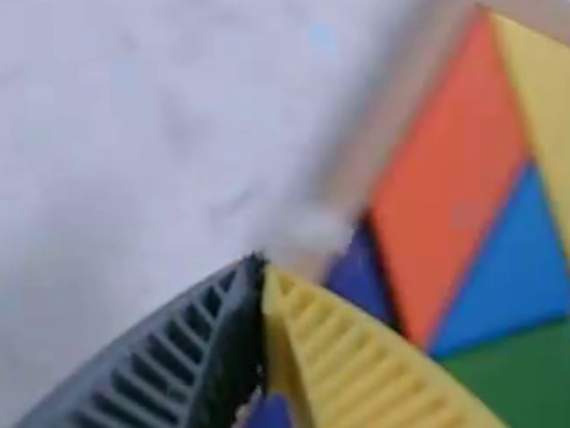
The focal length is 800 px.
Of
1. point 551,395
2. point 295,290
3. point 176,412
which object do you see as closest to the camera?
point 176,412

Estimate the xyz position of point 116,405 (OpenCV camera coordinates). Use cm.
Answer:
(-1.9, 2.2, 9.5)

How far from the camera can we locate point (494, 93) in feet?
0.543

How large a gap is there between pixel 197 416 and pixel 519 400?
8.6 centimetres

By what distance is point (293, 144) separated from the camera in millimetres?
174

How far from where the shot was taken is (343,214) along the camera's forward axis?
165 mm

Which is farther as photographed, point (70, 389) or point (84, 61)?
point (84, 61)

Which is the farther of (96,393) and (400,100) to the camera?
(400,100)

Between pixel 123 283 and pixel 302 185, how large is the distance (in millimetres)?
43

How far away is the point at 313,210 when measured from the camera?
0.165 m

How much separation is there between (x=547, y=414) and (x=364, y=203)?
0.179ft

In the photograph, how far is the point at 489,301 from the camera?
0.163 m

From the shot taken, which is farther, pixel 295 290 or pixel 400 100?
pixel 400 100

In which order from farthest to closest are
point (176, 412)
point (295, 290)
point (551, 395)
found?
1. point (551, 395)
2. point (295, 290)
3. point (176, 412)

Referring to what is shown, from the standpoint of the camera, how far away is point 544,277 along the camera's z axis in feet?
0.535

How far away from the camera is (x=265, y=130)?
6.88 inches

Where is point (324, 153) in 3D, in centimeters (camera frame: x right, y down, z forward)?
(0.9, -1.3, 17.4)

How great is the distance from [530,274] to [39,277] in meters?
0.102

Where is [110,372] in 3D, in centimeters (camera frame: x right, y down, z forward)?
(-2.1, 1.9, 10.1)

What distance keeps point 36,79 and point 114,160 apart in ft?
0.082

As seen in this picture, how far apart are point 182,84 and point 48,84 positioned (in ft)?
0.095

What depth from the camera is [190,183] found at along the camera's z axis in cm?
17.4

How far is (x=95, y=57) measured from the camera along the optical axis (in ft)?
0.577
